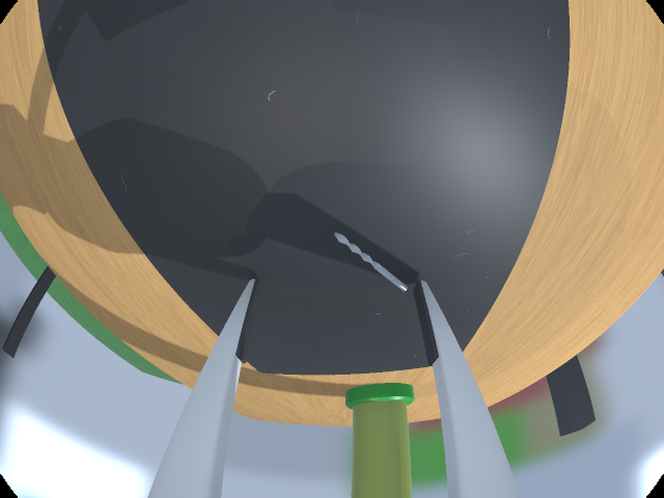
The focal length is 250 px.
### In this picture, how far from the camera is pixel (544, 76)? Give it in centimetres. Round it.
~5 centimetres.

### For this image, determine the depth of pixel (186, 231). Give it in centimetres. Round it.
~10 centimetres.

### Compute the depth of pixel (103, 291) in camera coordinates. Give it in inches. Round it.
~6 inches.

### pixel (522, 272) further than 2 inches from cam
Yep.

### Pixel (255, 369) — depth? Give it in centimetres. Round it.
~24 centimetres.

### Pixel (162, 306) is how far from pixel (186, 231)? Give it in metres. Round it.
~0.10 metres.

